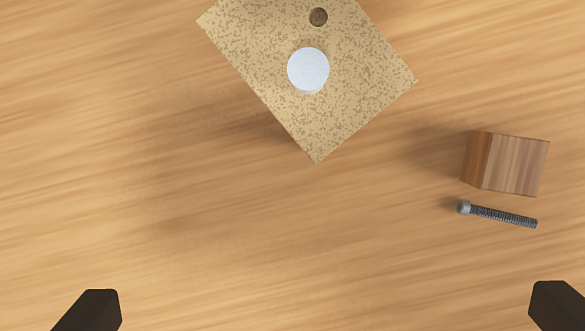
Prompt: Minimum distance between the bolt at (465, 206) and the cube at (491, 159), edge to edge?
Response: 10 mm

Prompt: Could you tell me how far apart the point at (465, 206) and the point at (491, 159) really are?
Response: 35 mm

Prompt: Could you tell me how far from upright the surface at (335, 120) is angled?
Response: 90°

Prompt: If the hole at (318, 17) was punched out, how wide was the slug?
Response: 8 mm

